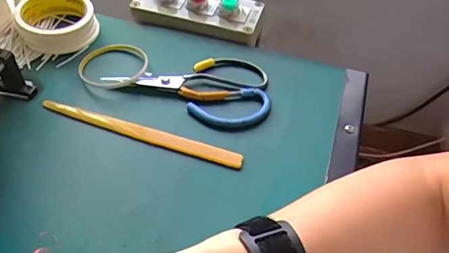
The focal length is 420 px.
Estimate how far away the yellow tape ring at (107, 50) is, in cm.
51.1
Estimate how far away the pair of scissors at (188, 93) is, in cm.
50.3
